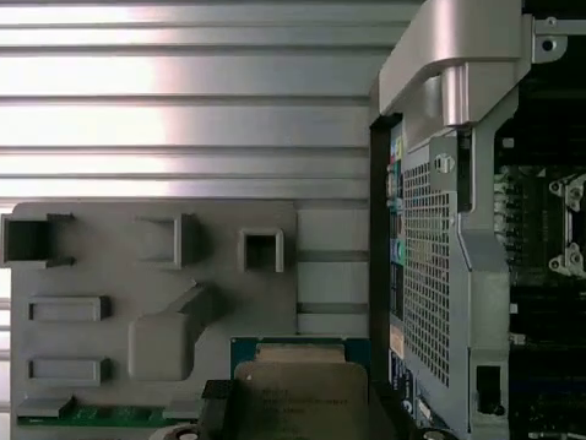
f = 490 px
nearer to lens (the spot at pixel [1, 91] / the small silver-topped square cpu seen at [298, 425]):
small silver-topped square cpu seen at [298, 425]
Euclidean distance the spot at pixel [50, 185] to the small silver-topped square cpu seen at [298, 425] (centimetres):
30.3
Euclidean the spot at pixel [571, 178]–the spot at pixel [315, 148] (centimetres):
18.5
lens-to-spot at pixel [251, 231] distance (centimetres):
32.9
measured distance the spot at pixel [1, 91] to the spot at pixel [312, 438] (centimetres):
36.1
the spot at pixel [571, 178] z-depth (centimetres):
35.5
farther target (the spot at pixel [315, 148], the spot at pixel [312, 438]):
spot at pixel [315, 148]
direct distance the spot at pixel [352, 360]–the spot at pixel [251, 231] (centimetres):
17.6
